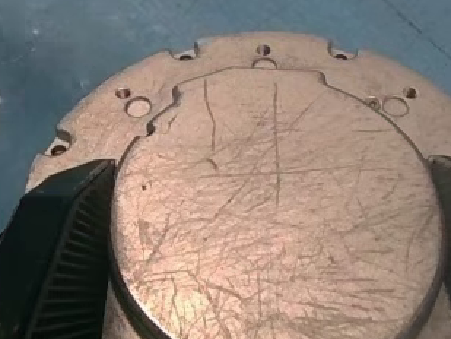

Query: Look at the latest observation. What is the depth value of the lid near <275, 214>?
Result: Approximately 0.094 m.
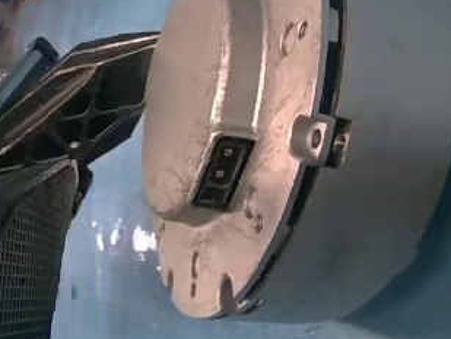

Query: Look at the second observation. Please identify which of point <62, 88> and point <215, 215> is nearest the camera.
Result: Point <215, 215>.
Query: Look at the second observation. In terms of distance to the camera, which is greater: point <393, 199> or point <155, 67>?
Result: Point <155, 67>.
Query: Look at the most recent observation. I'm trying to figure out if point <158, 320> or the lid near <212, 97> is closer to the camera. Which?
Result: The lid near <212, 97>.
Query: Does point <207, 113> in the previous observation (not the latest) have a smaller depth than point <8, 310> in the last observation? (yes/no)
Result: No.
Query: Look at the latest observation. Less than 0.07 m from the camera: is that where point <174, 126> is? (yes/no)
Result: No.
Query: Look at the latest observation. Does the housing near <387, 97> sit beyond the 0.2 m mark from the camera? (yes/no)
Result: No.
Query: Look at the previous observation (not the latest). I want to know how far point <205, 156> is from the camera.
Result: Approximately 0.100 m.
